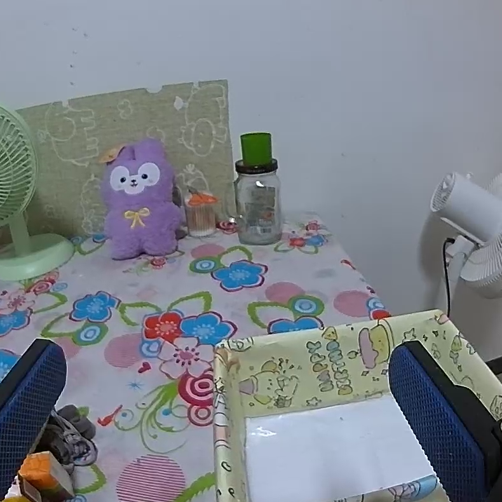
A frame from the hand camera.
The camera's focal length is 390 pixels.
> Please tell me the depth of the purple toy as seen from the camera. Give it in centimeters.
65.7 cm.
> Quick check: width of the purple toy? Give it in centimeters.
12.4 cm.
